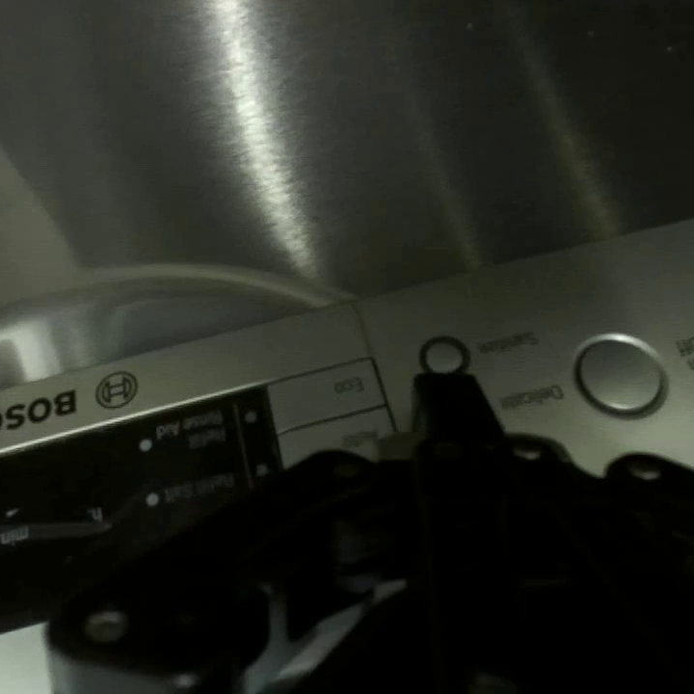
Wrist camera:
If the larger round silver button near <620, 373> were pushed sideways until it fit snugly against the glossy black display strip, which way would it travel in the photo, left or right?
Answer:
left
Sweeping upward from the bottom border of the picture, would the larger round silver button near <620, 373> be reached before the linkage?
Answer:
no
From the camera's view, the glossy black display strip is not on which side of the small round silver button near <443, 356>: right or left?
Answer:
right
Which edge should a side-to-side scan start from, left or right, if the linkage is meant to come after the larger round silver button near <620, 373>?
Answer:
right
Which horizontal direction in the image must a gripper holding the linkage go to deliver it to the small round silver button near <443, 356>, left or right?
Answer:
right
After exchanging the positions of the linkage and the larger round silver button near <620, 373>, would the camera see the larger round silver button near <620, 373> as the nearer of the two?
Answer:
yes
